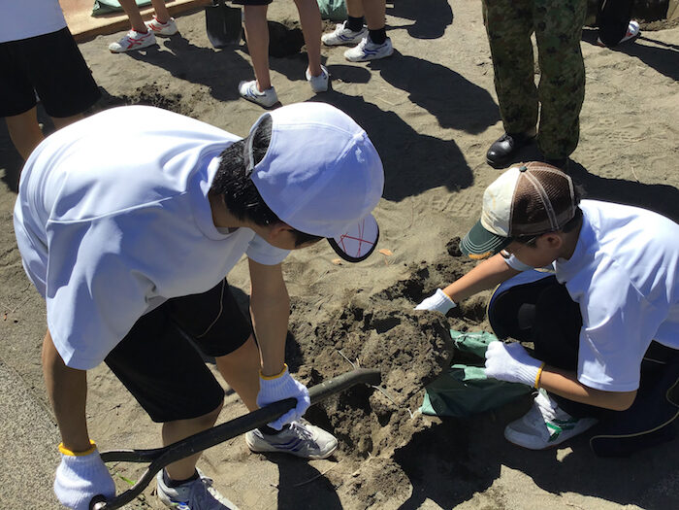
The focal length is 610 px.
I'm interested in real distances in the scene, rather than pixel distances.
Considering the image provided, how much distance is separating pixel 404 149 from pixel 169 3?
3181mm

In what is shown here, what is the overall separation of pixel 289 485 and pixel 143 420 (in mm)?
677

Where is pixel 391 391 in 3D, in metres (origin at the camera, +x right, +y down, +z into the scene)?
(0.20, 0.53, 2.39)

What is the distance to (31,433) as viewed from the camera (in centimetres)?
249

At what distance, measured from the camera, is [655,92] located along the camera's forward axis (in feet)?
13.1

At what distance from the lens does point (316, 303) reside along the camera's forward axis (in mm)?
2918

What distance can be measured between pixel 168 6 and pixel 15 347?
152 inches

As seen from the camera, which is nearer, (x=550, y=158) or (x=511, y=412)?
(x=511, y=412)

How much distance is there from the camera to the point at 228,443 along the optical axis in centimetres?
245

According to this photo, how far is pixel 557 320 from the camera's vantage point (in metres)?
2.16

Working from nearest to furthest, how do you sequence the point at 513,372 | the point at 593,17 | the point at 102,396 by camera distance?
1. the point at 513,372
2. the point at 102,396
3. the point at 593,17

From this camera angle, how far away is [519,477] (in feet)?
7.33

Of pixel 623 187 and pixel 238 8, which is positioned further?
pixel 238 8

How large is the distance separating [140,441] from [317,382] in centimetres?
75

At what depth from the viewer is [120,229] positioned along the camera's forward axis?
1.34m

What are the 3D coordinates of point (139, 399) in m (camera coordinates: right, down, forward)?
(-0.61, 0.44, 1.86)

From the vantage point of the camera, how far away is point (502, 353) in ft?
7.20

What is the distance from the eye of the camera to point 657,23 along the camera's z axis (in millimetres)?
4789

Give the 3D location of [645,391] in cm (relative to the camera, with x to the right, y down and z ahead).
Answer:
(109, 48, 218)

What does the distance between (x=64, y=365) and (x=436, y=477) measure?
4.59 feet

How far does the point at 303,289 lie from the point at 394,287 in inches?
18.1

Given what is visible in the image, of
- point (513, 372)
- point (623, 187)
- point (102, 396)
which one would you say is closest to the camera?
point (513, 372)

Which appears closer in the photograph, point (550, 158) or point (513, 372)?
point (513, 372)
